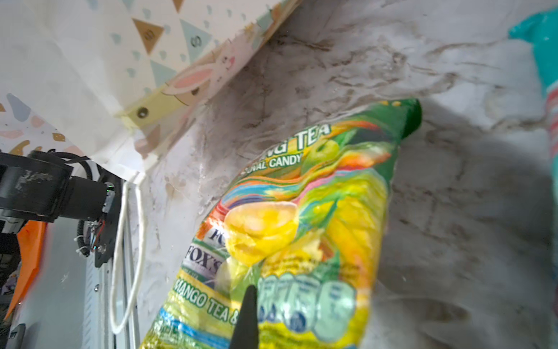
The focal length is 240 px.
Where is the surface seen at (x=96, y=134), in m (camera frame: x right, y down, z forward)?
(-0.178, -0.036, 0.218)

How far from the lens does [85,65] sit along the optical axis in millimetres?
79

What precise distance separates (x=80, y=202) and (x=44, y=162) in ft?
0.241

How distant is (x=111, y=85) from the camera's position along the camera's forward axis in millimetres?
85

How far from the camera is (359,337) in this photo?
0.208 ft

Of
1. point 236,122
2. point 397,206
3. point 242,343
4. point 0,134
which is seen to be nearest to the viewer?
point 242,343

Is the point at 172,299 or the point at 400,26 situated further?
the point at 400,26

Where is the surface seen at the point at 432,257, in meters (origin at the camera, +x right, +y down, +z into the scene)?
(0.076, 0.039, 0.130)

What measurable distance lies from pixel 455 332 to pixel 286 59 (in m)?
0.223

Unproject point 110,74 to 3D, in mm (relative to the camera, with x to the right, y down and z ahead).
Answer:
(-64, -35, 84)

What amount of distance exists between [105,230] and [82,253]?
4.13 inches

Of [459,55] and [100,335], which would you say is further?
[100,335]

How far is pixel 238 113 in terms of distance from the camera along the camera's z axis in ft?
0.858

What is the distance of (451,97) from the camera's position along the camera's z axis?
0.145 meters

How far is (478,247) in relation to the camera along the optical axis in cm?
12.2

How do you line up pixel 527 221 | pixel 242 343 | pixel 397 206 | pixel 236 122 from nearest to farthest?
pixel 242 343 → pixel 527 221 → pixel 397 206 → pixel 236 122

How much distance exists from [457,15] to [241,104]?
0.190 m

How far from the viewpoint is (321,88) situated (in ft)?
0.663

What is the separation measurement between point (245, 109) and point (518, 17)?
0.675 feet

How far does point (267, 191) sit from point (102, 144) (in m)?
0.203

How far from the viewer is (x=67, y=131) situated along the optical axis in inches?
7.96

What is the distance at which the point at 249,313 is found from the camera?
7.8cm

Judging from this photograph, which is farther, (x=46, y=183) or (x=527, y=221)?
(x=46, y=183)
